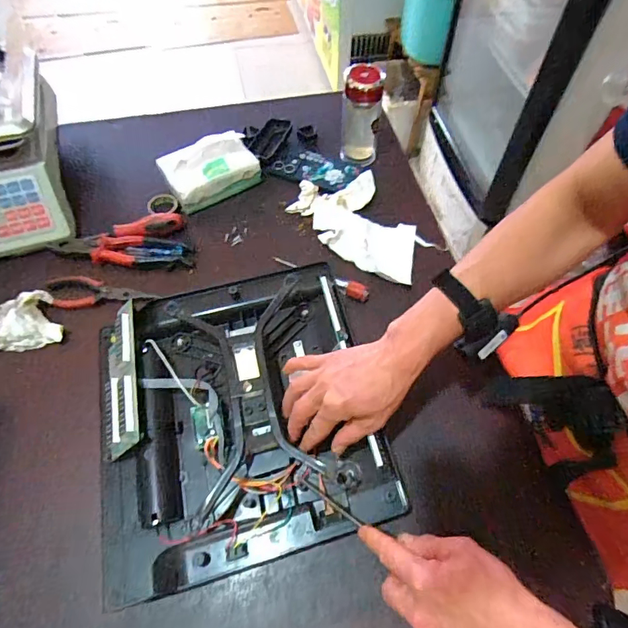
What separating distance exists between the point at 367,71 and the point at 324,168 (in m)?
0.17

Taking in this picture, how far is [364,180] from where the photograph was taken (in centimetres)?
72.2

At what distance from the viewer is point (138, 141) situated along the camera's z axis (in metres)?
0.86

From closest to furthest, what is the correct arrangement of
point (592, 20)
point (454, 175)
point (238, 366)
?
point (238, 366) → point (592, 20) → point (454, 175)

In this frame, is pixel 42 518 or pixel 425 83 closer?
pixel 42 518

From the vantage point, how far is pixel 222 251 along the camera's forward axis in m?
0.70

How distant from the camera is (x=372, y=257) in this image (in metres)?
0.68

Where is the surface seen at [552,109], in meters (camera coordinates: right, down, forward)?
(0.605, -0.519, 1.008)

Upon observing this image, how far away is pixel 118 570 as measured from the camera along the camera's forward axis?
49.4 centimetres

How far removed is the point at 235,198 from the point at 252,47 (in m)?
1.83

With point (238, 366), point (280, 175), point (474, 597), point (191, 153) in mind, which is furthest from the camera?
point (280, 175)

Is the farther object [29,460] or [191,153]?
[191,153]

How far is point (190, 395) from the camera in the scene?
0.55 metres

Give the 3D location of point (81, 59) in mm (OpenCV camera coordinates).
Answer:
(-1149, -1288, 2205)

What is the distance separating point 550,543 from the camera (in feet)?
1.67

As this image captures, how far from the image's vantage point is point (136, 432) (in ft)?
1.66

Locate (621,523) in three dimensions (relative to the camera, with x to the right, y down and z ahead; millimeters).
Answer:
(311, 210, 422)

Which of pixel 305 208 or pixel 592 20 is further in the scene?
pixel 592 20

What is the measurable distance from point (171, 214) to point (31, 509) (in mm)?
423

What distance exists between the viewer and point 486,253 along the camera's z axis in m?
0.41

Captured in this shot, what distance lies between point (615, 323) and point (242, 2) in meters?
2.76

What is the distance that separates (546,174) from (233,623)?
1.22m

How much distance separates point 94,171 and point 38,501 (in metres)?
0.56
